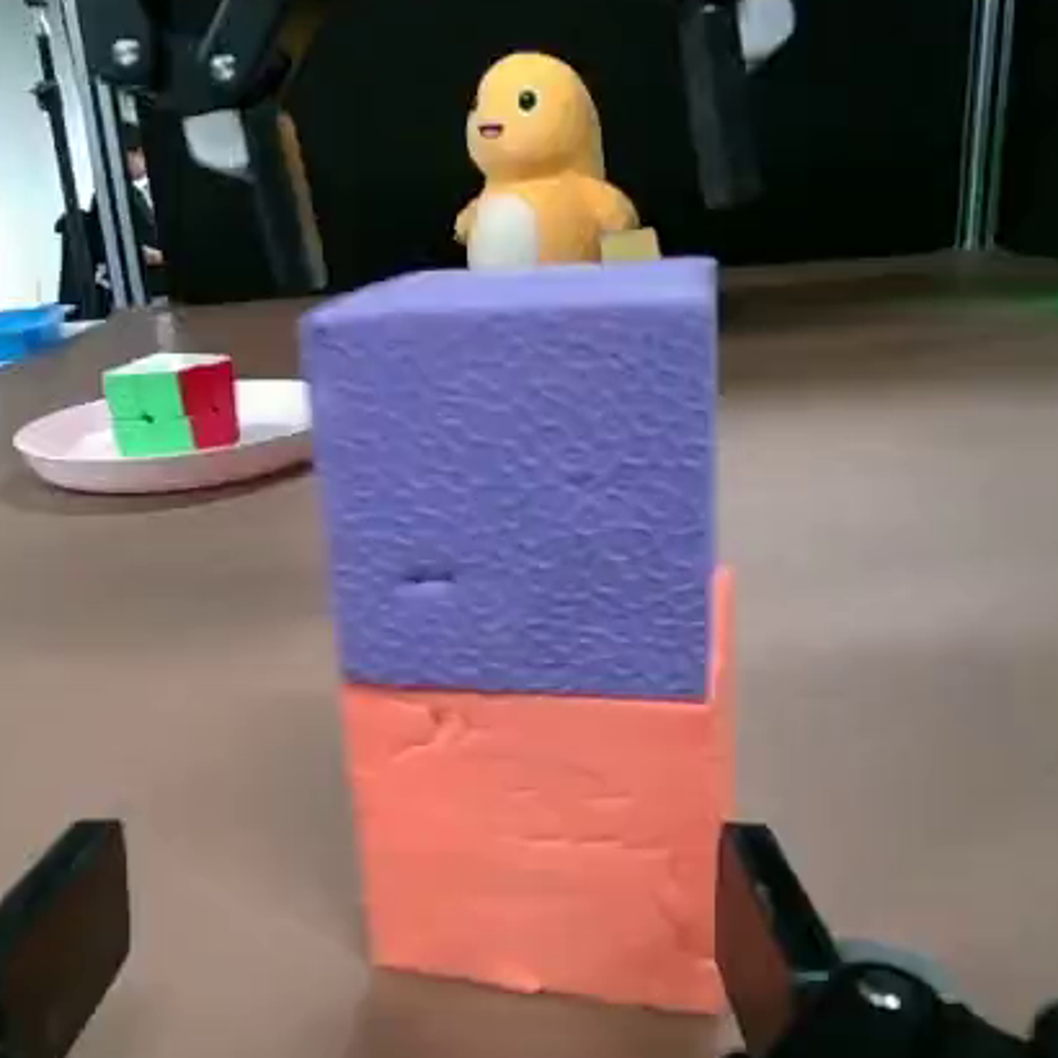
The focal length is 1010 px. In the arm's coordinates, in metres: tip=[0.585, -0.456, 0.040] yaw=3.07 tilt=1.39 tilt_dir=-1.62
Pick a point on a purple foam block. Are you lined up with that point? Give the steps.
Purple foam block: pixel (519, 476)
Where the gripper would land, going straight down: (454, 1046)
Gap right in the picture ≈ 0.018 m
Gap up in the picture ≈ 0.008 m
Picture right, in the arm's axes = (cos(yaw), sin(yaw)) = (cos(3.07), sin(3.07)) = (-0.997, 0.072)
Picture up, in the arm's axes = (-sin(yaw), cos(yaw)) = (-0.072, -0.997)
Move = gap right · picture right + gap up · picture up = 0.018 · (-0.997, 0.072) + 0.008 · (-0.072, -0.997) = (-0.019, -0.007) m
New position = tip + move = (0.585, -0.456) + (-0.019, -0.007) = (0.566, -0.463) m
Distance to move = √((-0.019)² + (-0.007)²) = 0.02025 m
Lined up (within 0.02 m)? 0.02025 ≥ 0.02, so no
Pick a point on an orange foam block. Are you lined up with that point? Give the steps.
Orange foam block: pixel (543, 834)
Where the gripper would land, going straight down: (454, 1046)
Gap right in the picture ≈ 0.018 m
Gap up in the picture ≈ 0.011 m
Picture right, in the arm's axes = (cos(yaw), sin(yaw)) = (cos(3.07), sin(3.07)) = (-0.997, 0.072)
Picture up, in the arm's axes = (-sin(yaw), cos(yaw)) = (-0.072, -0.997)
Move = gap right · picture right + gap up · picture up = 0.018 · (-0.997, 0.072) + 0.011 · (-0.072, -0.997) = (-0.019, -0.010) m
New position = tip + move = (0.585, -0.456) + (-0.019, -0.010) = (0.566, -0.466) m
Distance to move = √((-0.019)² + (-0.010)²) = 0.021 m
Lined up (within 0.02 m)? 0.021 ≥ 0.02, so no
